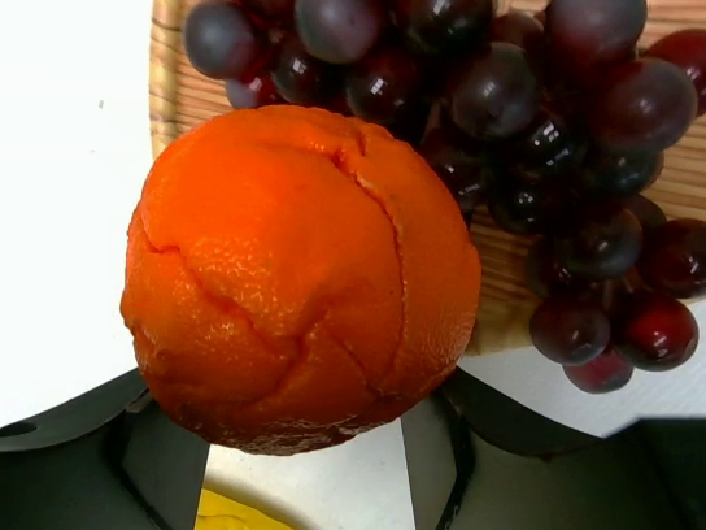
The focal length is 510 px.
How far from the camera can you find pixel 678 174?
6.06 inches

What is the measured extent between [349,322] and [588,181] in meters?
0.083

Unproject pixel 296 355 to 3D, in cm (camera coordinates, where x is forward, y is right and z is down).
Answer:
(7.6, -0.9, 1.4)

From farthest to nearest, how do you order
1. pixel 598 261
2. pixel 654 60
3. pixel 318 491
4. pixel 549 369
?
pixel 318 491, pixel 549 369, pixel 598 261, pixel 654 60

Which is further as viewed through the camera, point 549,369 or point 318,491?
point 318,491

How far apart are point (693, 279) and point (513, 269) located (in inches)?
2.02

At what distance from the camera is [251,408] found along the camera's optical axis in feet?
0.258

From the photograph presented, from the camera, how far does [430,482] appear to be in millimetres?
95

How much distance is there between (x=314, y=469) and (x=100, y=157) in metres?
0.161

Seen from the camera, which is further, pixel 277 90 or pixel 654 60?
pixel 277 90

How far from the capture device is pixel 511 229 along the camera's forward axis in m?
0.143

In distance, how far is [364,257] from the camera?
7.9cm

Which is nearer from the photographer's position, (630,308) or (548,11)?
(548,11)

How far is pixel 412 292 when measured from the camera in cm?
8.3

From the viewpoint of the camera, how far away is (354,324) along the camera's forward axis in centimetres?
7.9

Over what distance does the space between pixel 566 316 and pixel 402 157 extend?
0.075 meters

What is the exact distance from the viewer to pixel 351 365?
0.079 meters

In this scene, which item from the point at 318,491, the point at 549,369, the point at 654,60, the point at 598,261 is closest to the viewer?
the point at 654,60

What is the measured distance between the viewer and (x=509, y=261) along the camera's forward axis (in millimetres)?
168

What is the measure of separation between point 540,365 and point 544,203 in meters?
0.088

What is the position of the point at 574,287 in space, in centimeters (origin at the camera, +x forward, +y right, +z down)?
(14.1, 6.0, 0.6)

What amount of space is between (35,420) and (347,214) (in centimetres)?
6.0

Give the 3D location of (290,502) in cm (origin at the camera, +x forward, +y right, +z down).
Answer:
(22.9, -2.9, 10.9)
